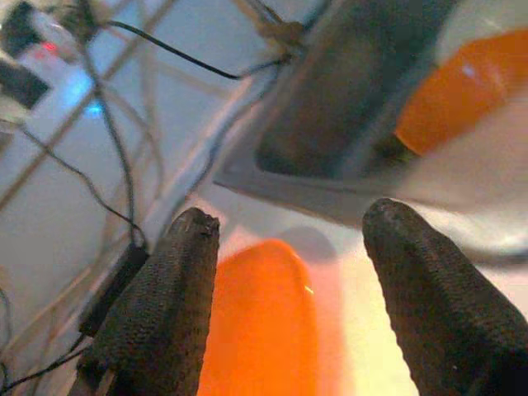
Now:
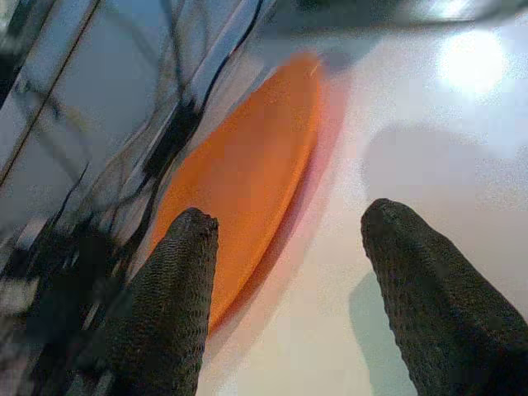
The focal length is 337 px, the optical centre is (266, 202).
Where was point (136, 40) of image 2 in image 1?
[87, 183]
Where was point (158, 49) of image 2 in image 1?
[111, 191]
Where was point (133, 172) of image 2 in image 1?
[66, 325]
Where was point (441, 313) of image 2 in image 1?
on the gripper
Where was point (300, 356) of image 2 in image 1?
out of view
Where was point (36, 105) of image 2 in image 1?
out of view
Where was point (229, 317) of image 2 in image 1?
out of view
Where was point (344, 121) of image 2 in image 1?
[348, 332]
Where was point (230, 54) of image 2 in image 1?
[187, 195]
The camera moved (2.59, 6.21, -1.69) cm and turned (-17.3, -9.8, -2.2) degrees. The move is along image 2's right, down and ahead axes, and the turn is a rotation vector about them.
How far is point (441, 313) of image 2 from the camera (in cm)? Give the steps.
Match in image 1: it moves with the camera, so can't triangulate
Depth ≈ 6.3 cm
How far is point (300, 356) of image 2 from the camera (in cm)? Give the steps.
Match in image 1: out of view, so can't triangulate
Depth ≈ 14.1 cm
